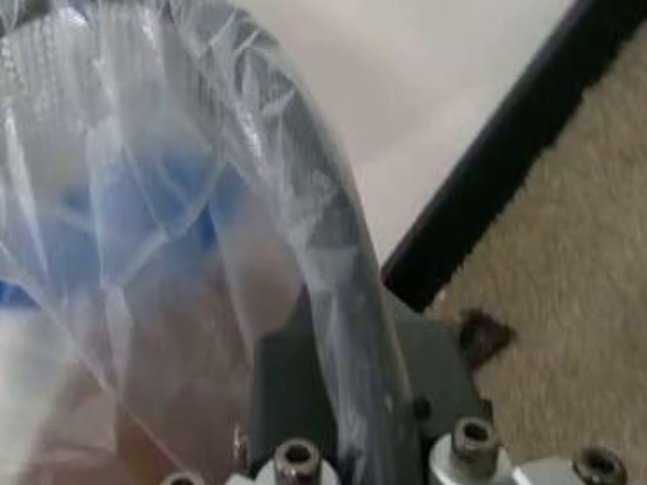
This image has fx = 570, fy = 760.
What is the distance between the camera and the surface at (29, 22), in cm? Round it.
14 cm
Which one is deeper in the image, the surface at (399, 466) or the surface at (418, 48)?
the surface at (418, 48)
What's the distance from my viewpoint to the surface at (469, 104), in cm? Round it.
39 cm
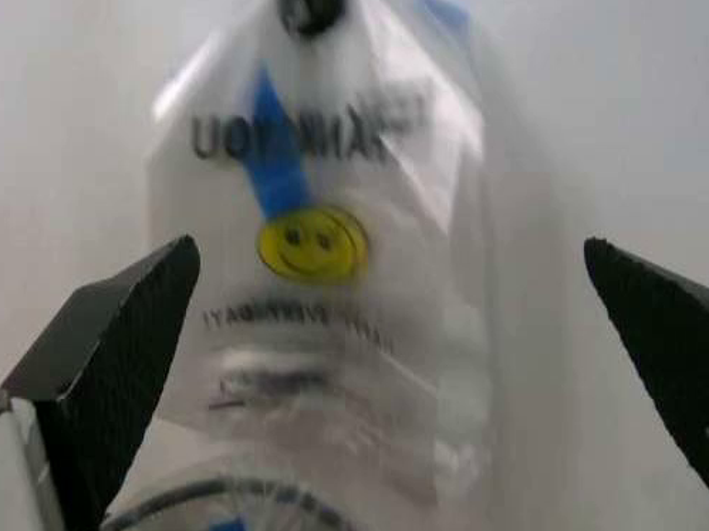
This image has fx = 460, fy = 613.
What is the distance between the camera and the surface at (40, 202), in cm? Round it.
56 cm
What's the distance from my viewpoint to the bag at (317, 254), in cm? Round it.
46 cm
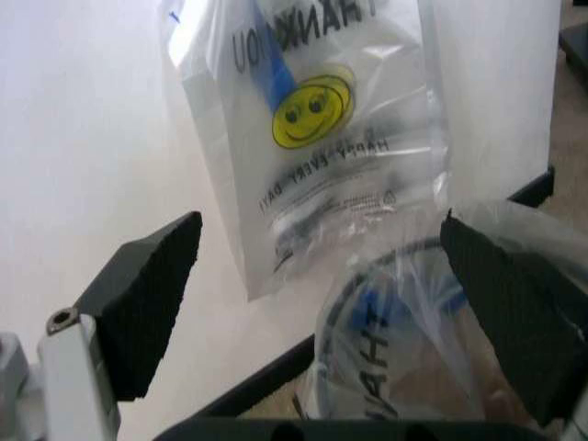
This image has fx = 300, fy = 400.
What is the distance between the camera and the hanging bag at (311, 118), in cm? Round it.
42 cm
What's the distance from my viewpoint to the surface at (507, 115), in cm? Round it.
52 cm
